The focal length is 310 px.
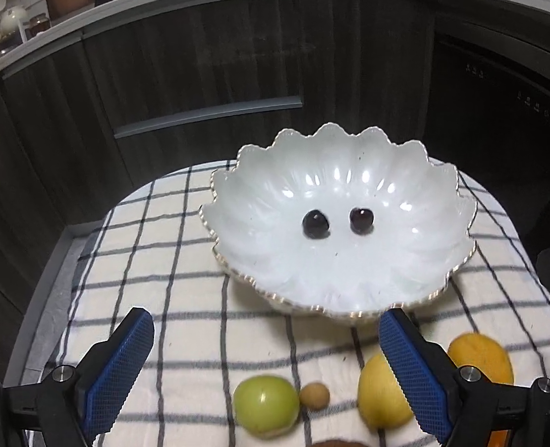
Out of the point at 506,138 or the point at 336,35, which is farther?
the point at 336,35

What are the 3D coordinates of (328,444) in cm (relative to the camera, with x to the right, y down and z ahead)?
(3.5, 13.9, 15.4)

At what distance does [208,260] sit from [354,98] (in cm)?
72.3

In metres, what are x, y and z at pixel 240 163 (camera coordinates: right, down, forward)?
(-0.043, -0.074, 0.370)

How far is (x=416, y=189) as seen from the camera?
350 mm

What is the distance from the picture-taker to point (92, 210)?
1014 mm

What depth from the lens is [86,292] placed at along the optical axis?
310 millimetres

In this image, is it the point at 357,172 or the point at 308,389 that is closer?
the point at 308,389

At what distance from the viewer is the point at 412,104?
2.813ft

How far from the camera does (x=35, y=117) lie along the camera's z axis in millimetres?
726

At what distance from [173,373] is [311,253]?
18.6 centimetres

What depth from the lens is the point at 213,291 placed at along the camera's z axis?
1.006 ft

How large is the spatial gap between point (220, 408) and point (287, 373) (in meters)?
0.064

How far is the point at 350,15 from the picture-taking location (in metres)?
0.668

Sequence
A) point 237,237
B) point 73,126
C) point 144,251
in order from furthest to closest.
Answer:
point 73,126, point 144,251, point 237,237

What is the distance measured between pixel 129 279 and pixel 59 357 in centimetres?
12.6

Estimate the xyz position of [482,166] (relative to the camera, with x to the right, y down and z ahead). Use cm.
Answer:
(52.1, -14.5, 62.9)

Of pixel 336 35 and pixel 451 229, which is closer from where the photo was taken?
pixel 451 229

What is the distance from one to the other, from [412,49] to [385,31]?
107 mm

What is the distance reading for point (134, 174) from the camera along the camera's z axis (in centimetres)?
94.0

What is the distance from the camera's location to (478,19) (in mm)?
467

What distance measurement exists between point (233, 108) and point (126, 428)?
0.815 metres

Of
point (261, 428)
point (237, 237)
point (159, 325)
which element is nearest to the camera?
point (261, 428)
